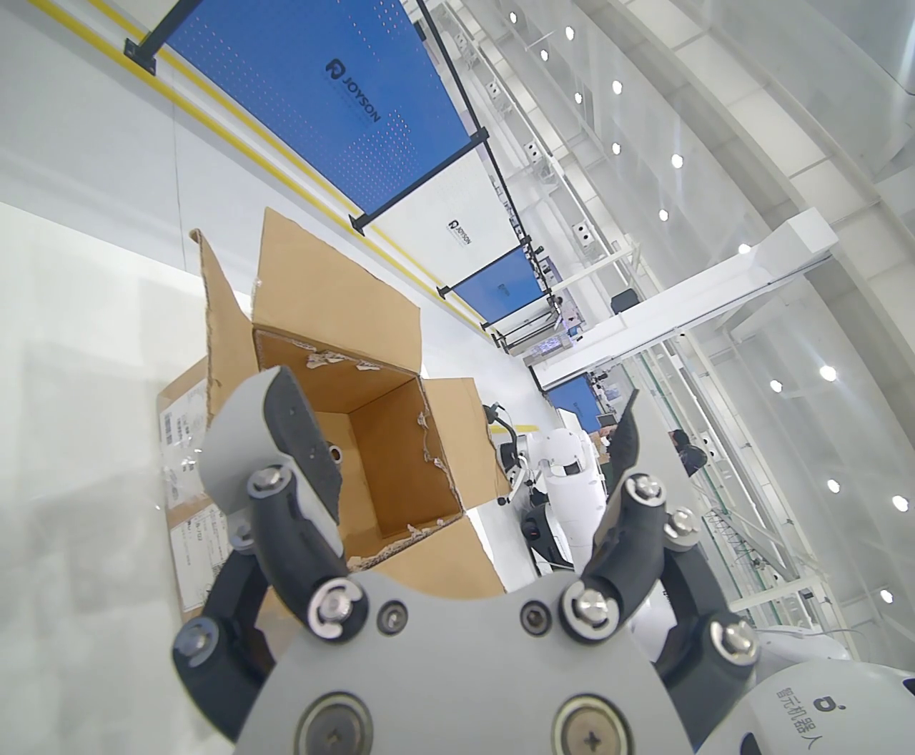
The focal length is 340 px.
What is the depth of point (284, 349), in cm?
35.0
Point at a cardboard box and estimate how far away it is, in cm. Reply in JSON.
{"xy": [414, 441], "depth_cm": 55.1}
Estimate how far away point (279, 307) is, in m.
0.331
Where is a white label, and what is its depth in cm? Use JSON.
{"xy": [182, 423], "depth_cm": 32.6}
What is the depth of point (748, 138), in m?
4.995
